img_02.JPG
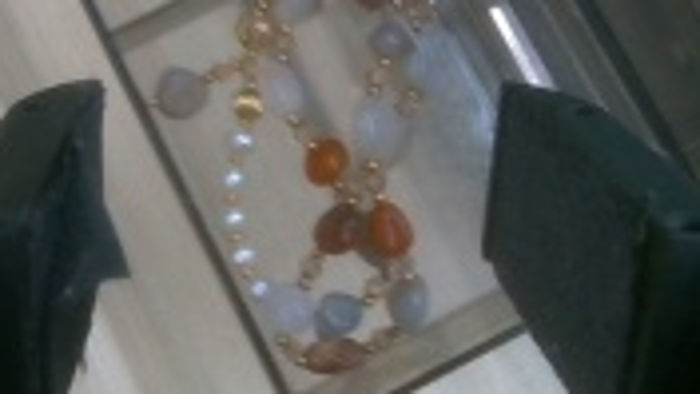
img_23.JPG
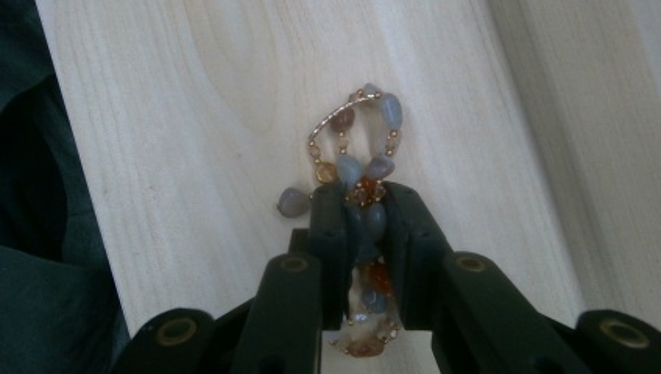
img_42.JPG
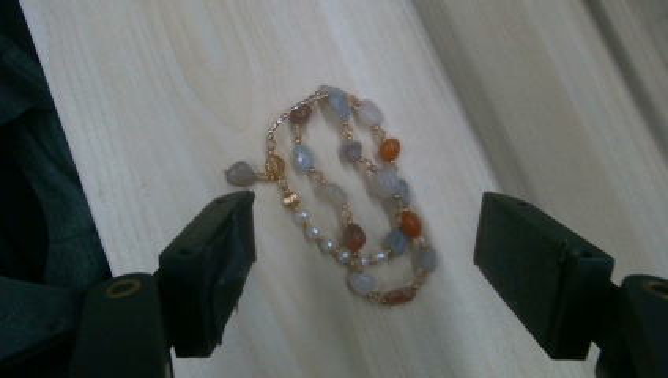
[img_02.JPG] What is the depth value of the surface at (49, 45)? 21.7 centimetres
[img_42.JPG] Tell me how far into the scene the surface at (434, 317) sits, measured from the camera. 12.5 centimetres
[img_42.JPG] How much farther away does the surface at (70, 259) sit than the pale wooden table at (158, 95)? 8.8 centimetres
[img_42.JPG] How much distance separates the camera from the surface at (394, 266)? 12.7 centimetres
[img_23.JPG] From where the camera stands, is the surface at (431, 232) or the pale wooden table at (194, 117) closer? the surface at (431, 232)
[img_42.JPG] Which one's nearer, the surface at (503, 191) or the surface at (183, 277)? the surface at (183, 277)
